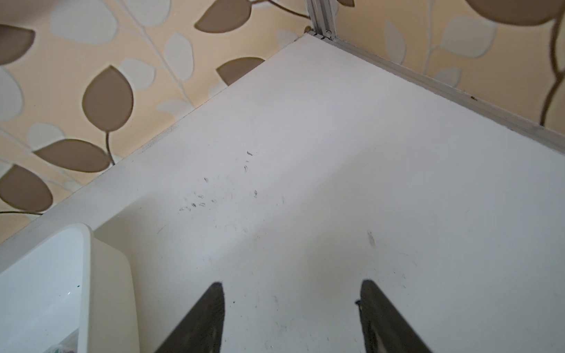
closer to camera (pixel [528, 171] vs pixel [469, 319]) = pixel [469, 319]
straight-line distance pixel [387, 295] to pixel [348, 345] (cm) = 4.6
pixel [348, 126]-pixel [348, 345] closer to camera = pixel [348, 345]
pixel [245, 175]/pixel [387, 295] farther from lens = pixel [245, 175]
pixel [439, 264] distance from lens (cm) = 18.3
